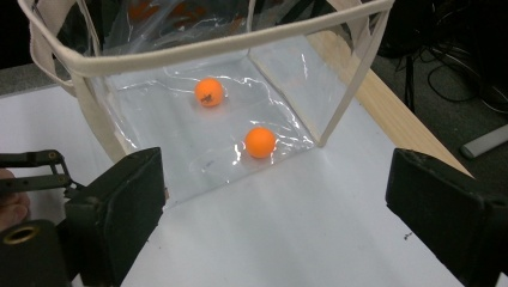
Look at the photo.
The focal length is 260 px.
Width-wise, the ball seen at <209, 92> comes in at 4 cm.
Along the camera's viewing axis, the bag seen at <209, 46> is 15 cm out.
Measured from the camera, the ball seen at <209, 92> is 39 cm away.
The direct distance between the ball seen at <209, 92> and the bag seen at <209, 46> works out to 24 cm.
